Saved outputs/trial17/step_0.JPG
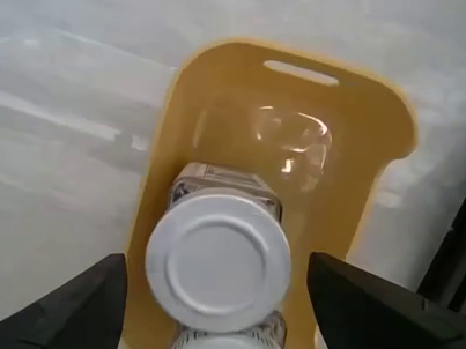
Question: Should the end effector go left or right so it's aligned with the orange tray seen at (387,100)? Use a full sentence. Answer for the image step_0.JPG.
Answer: With the gripper as reference, the orange tray seen at (387,100) sits to the right.

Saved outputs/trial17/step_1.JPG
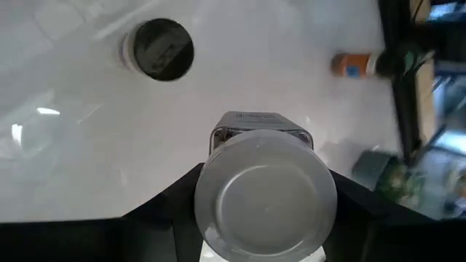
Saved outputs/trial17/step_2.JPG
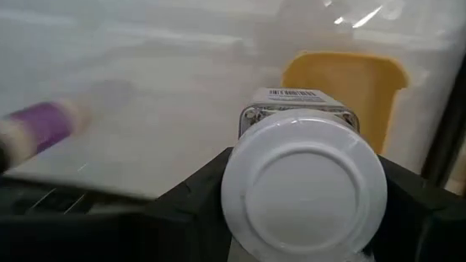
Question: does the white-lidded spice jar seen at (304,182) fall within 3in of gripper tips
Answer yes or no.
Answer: yes

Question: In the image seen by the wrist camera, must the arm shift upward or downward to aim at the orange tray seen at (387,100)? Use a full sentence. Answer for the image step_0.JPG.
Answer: In my own camera frame, to point at the orange tray seen at (387,100) I have to go up.

